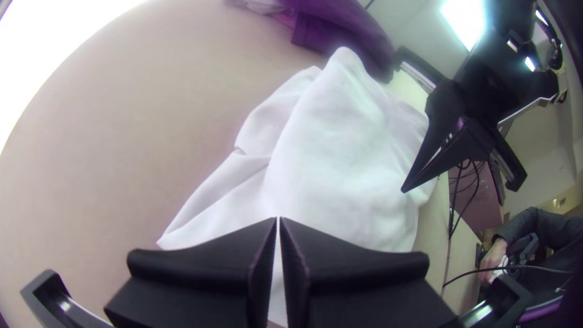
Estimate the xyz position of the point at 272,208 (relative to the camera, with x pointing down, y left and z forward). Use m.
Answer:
(0.030, 0.003, 0.158)

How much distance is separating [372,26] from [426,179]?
322 mm

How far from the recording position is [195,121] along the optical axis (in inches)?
8.09

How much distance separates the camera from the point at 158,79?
0.204 meters

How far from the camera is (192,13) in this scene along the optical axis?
0.263 metres

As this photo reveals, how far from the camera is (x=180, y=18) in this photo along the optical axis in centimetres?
25.0

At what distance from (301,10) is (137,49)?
0.245 meters

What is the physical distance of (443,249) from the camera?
290 mm

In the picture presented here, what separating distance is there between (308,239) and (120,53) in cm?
31.4

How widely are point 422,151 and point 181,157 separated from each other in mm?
213

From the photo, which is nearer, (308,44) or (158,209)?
(158,209)

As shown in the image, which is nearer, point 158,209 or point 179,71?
point 158,209

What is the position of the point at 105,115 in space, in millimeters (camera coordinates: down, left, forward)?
(-58, 187, 167)

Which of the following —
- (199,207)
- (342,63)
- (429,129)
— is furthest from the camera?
(342,63)

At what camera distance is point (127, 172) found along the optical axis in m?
0.162

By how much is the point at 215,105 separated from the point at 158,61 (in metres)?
0.107

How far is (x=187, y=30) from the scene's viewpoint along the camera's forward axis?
0.807 feet

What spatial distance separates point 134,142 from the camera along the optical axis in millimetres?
173

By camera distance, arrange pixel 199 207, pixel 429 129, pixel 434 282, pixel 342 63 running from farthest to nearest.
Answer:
pixel 434 282
pixel 342 63
pixel 199 207
pixel 429 129

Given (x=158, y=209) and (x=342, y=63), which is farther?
(x=342, y=63)

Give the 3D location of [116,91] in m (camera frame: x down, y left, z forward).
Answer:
(-0.090, 0.187, 0.180)

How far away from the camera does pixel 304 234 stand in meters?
0.078

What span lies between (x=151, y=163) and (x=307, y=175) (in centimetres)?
14.4
